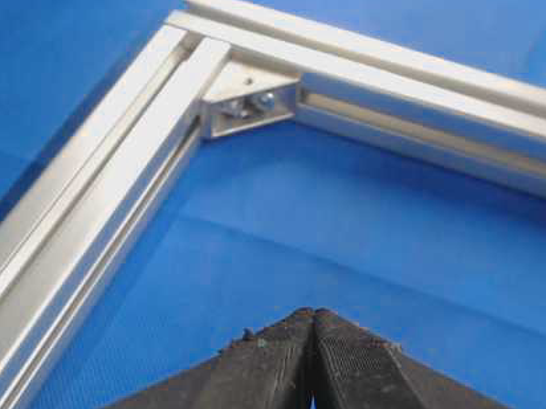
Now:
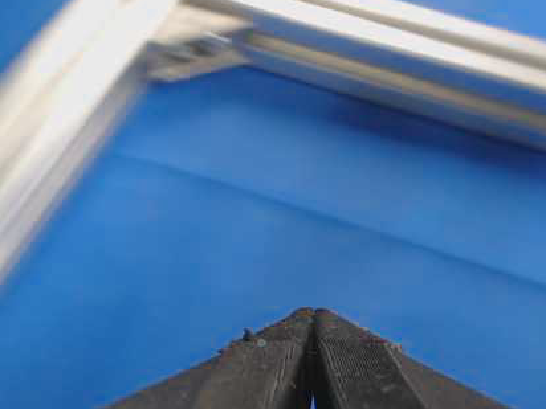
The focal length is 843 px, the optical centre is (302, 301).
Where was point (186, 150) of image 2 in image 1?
[238, 209]
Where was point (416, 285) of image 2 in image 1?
[470, 352]
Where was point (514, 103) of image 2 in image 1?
out of view
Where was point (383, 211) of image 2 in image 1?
[435, 274]
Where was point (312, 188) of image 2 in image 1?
[364, 250]
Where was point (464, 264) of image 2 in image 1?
[518, 330]
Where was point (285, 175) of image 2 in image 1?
[337, 236]
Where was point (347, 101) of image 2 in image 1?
[398, 160]
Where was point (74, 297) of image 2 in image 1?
[130, 360]
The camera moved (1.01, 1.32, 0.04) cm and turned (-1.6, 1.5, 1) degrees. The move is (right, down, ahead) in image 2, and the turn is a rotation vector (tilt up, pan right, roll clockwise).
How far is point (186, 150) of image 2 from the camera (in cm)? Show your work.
Same point in image 1: (238, 209)
Lens distortion: small
Without the rotation = (238, 209) rotated by (1.6, -1.5, -1) degrees = (214, 186)
Shift in y = 186 − 150 = 36 px
Pixels from centre = 186 − 301 = -115 px
Depth = (focal length × move down − pixels from centre × move ahead) ÷ shift = (843 × 1.32 − (-115) × 0.04) ÷ 36 = (1112.76 − (-4.6)) ÷ 36 = 1117.36 ÷ 36 = 31.0 cm
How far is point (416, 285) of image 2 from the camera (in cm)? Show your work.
Same point in image 1: (470, 352)
Lens distortion: small
Without the rotation = (470, 352) rotated by (1.6, -1.5, -1) degrees = (448, 325)
Shift in y = 325 − 285 = 40 px
Pixels from centre = 325 − 301 = 24 px
Depth = (focal length × move down − pixels from centre × move ahead) ÷ shift = (843 × 1.32 − 24 × 0.04) ÷ 40 = (1112.76 − 0.96) ÷ 40 = 1111.8 ÷ 40 = 27.8 cm
